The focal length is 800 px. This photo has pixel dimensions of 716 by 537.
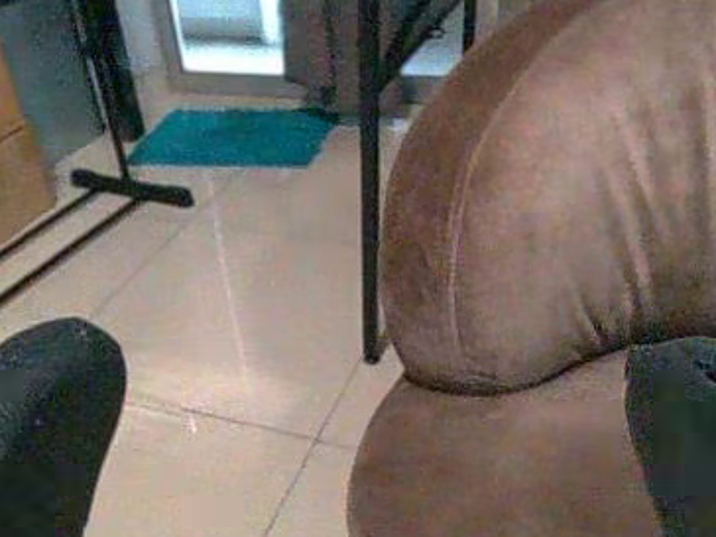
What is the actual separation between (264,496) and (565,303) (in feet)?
1.982

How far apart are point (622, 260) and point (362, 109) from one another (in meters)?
0.480

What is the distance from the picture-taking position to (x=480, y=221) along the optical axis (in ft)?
2.186

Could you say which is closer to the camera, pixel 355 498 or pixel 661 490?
pixel 661 490

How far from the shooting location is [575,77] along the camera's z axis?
0.693 meters

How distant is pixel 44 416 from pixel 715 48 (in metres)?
0.750

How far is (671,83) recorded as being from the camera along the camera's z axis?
0.710m

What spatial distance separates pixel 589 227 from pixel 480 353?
0.144 m

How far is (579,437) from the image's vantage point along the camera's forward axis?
0.670 metres

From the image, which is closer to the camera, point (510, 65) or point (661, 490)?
point (661, 490)

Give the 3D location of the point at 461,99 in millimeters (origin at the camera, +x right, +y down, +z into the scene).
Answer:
(88, -143, 695)

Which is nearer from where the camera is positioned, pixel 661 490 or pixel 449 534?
pixel 661 490

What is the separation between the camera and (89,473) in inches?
3.31

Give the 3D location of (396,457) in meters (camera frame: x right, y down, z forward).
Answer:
(0.034, 0.164, 0.690)

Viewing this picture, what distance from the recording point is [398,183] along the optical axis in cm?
69.1

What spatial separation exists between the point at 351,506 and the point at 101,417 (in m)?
0.625

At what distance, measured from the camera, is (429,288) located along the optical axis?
0.683 metres

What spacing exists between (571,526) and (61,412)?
57.2 centimetres

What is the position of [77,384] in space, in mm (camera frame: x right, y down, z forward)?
(-29, 12, 81)

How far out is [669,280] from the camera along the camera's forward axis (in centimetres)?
75.5

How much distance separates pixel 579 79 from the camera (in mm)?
693
